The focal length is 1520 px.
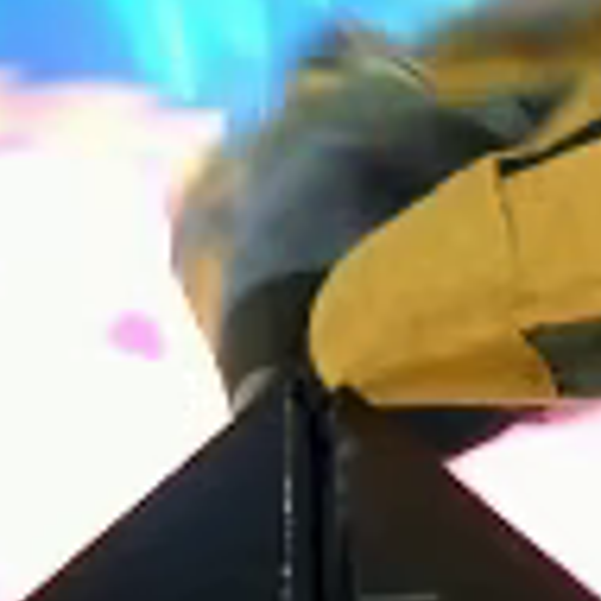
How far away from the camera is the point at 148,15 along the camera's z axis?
28.95 inches

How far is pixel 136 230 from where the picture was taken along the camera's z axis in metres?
0.686

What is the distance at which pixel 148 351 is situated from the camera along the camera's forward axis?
66.1 cm

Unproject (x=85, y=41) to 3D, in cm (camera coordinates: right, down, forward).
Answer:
(-10.5, -12.6, 72.9)

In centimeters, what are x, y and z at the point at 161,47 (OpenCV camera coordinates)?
(-6.7, -12.3, 72.7)

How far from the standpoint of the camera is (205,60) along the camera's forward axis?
2.379ft

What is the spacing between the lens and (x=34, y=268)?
67.9 cm

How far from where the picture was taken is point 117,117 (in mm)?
710

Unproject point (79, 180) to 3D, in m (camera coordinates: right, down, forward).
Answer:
(-0.102, -0.056, 0.697)

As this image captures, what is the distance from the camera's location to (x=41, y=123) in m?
0.709

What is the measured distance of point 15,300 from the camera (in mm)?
673

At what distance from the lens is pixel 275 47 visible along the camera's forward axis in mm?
728
